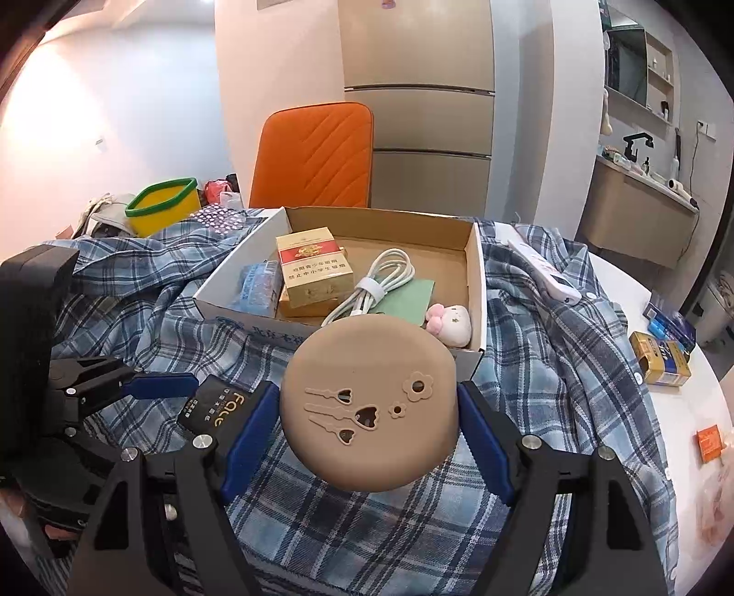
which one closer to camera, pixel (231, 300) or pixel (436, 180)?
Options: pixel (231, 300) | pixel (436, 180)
pixel (231, 300)
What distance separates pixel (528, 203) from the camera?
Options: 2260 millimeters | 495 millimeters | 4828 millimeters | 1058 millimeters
1058 millimeters
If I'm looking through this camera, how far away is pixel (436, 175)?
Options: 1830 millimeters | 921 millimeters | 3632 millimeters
921 millimeters
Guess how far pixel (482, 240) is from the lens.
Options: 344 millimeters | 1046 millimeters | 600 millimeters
344 millimeters
